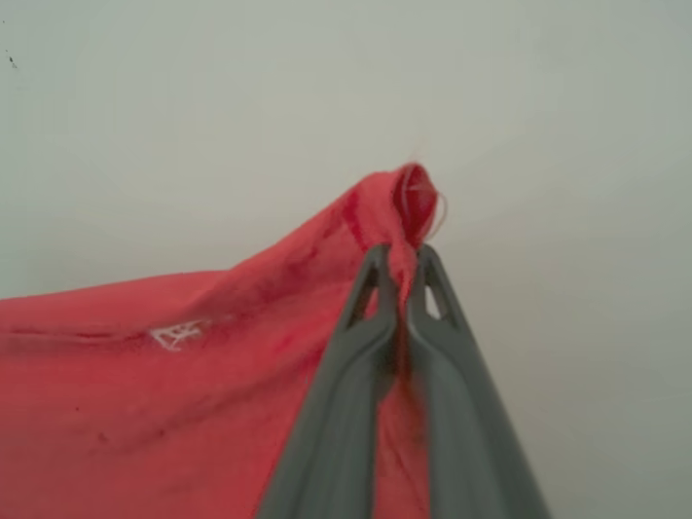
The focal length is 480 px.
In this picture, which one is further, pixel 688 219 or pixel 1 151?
pixel 1 151

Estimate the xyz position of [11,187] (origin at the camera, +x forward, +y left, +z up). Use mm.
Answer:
(412, 273, 60)

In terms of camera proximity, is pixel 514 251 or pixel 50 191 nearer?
pixel 514 251

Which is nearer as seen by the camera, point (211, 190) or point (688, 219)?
point (688, 219)

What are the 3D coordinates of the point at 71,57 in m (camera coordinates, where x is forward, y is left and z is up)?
(0.347, 0.194, 0.143)

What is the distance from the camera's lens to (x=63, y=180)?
39.0 centimetres

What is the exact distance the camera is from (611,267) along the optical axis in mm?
280

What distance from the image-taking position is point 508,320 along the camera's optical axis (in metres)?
0.318

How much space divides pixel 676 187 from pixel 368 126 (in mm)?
197

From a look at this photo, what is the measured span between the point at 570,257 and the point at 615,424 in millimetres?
136

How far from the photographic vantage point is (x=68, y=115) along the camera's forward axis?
0.362 metres

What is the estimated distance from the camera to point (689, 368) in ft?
0.954

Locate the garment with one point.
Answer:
(70,390)

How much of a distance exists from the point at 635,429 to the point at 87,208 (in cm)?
44.6

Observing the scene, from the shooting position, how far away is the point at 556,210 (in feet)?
0.928

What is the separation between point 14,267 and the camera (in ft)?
1.493

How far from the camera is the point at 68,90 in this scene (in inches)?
13.89

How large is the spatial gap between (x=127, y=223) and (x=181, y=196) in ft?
0.193
